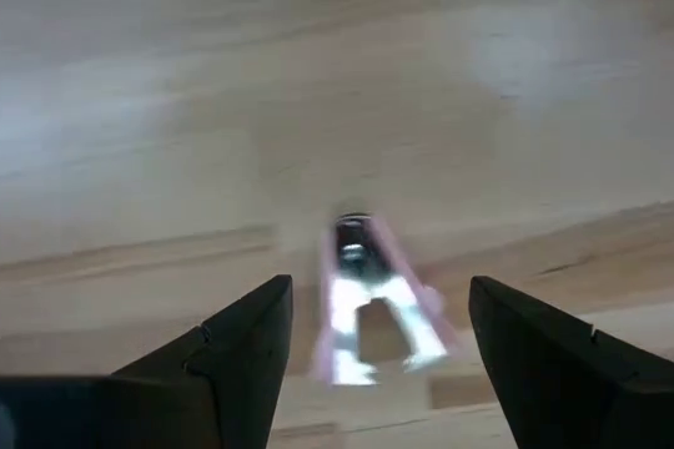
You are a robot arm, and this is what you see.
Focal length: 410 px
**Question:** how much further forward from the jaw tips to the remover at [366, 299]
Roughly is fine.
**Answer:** 1 inch

